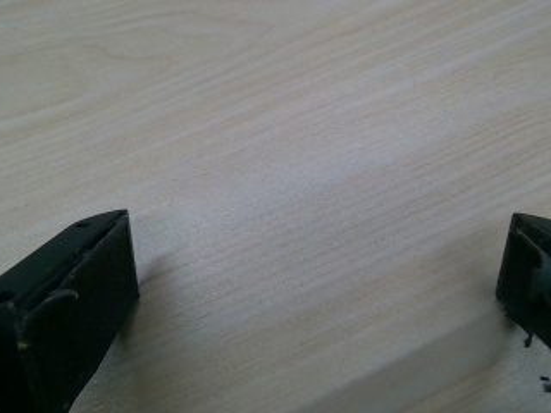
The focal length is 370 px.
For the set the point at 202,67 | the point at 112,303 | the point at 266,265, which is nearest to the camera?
the point at 112,303

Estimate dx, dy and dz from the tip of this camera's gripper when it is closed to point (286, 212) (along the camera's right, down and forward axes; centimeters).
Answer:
(-0.9, -0.5, -0.6)

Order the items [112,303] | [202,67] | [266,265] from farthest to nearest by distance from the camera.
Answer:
[202,67] > [266,265] > [112,303]

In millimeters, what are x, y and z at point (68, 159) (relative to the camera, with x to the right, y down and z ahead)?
(-64, -15, 115)

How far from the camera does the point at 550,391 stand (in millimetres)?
85

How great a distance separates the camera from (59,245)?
0.233ft

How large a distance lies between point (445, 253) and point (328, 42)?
3.36 inches

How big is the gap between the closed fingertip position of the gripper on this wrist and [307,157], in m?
0.022

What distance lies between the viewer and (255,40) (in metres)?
0.136

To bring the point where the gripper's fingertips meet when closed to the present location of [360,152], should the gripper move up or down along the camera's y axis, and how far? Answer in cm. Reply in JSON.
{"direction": "up", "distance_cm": 2.3}

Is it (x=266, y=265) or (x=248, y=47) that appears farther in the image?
(x=248, y=47)

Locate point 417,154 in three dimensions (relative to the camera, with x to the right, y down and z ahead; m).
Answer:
(0.044, -0.016, 0.113)

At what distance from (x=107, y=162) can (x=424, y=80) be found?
0.353ft

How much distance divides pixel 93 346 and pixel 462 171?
106 millimetres

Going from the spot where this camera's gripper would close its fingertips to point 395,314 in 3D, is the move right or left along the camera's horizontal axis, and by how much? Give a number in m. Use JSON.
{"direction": "right", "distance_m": 0.018}

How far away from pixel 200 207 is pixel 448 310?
0.071 metres

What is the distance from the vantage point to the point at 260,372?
89 millimetres

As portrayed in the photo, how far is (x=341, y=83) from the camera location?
0.416ft

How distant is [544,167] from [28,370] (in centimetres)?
13.5

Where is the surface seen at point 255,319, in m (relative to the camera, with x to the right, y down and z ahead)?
(-0.005, 0.028, 0.094)

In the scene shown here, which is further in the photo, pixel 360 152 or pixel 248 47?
pixel 248 47

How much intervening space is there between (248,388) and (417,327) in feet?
0.142

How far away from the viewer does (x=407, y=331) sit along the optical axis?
91 millimetres

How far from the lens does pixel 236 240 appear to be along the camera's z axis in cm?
10.3

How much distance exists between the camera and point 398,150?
114 mm

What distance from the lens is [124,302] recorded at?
0.291ft

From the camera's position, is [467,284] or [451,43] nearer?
[467,284]
